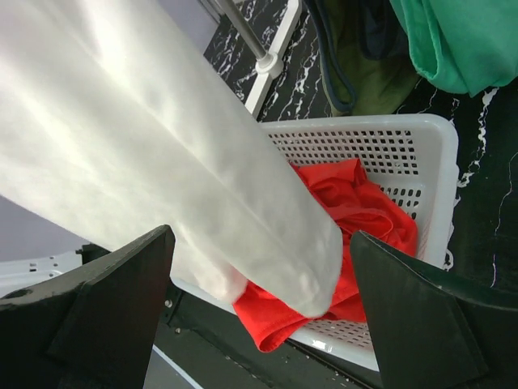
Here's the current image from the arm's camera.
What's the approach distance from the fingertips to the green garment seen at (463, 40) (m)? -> 0.235 meters ahead.
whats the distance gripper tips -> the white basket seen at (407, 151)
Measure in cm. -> About 30.5 centimeters straight-line.
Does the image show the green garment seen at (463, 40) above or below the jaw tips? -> In the image, the green garment seen at (463, 40) is above the jaw tips.
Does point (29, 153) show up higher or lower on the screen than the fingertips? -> Point (29, 153) is higher in the camera image.
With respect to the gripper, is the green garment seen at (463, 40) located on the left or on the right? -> From what I can see, right.
